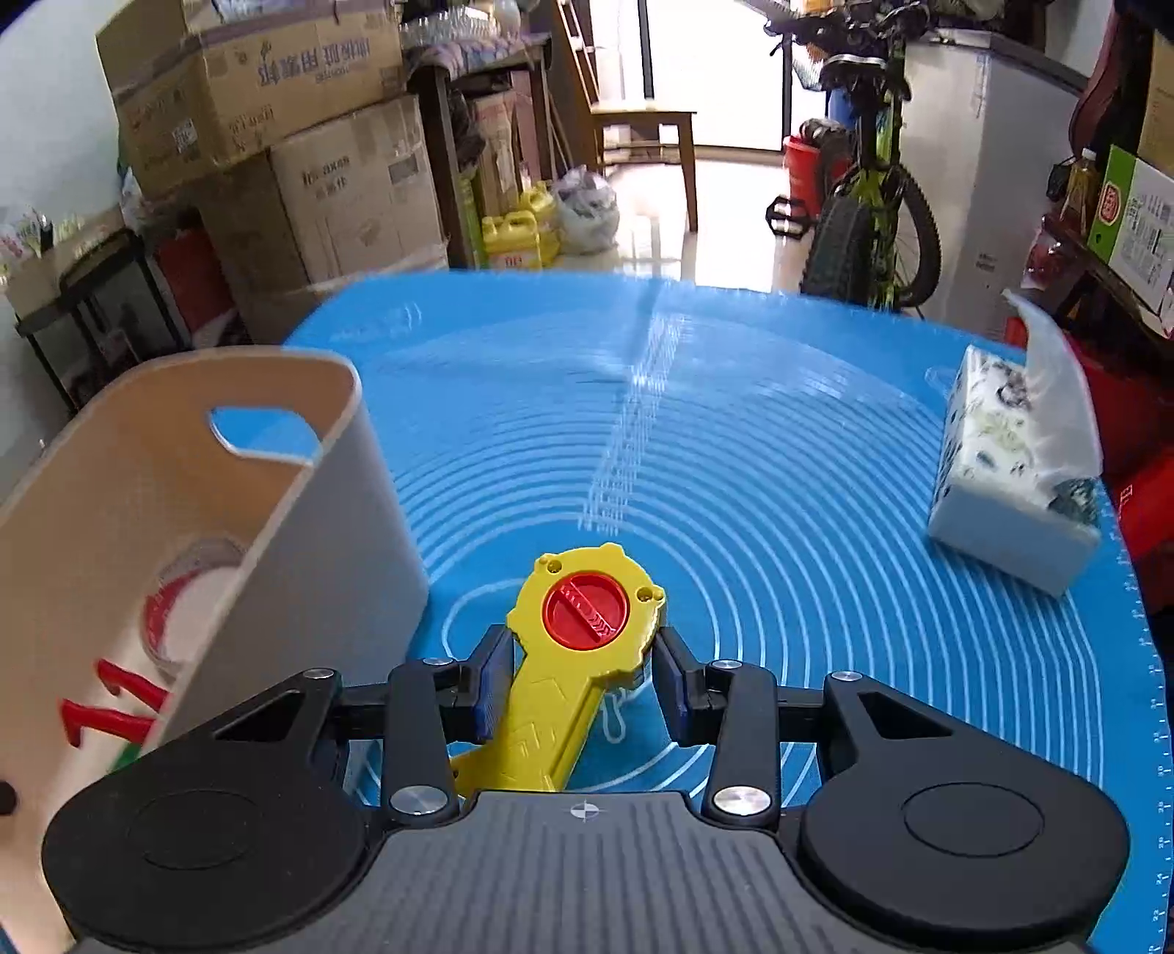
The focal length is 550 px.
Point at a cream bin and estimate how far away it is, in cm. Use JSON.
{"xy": [315, 470], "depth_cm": 13.6}
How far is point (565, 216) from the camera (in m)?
1.41
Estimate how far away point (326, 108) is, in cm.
62.5
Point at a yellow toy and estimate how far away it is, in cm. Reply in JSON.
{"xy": [579, 660], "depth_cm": 13.0}
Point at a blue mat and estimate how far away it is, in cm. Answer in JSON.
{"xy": [808, 514], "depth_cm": 26.2}
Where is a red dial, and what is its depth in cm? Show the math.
Location: (587, 612)
Endpoints: (542, 620), (629, 602)
Size in pixels = sqrt((629 - 542)^2 + (620 - 602)^2) = 89 px
Physical size ≈ 2.3 cm
Distance = focal length * physical size / size in pixels = 550 * 2.3 / 89 = 14.2 cm
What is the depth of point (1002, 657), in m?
0.19
